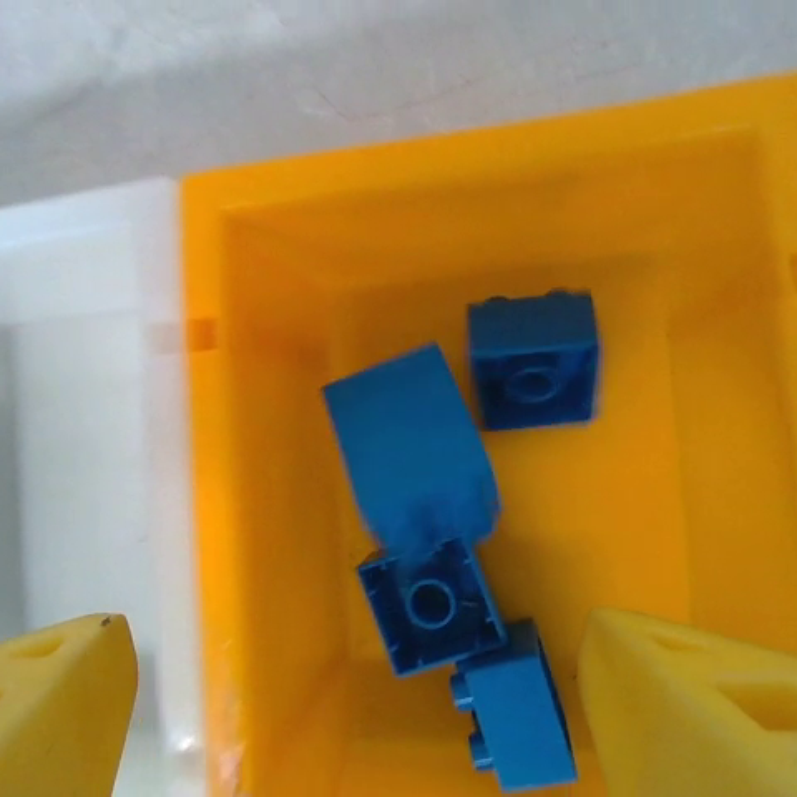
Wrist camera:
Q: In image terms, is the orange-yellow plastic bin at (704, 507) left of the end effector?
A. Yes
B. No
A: B.
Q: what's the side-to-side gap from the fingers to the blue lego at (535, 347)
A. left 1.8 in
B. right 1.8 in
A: B.
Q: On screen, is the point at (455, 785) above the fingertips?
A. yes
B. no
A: B.
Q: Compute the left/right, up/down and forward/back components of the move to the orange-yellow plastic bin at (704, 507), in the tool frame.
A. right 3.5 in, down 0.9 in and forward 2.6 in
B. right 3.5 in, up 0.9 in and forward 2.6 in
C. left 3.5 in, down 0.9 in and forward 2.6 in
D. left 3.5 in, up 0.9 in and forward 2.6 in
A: A.
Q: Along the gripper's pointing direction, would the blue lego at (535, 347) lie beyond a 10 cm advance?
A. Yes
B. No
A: B.
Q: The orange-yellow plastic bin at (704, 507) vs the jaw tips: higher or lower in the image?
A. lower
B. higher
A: B.
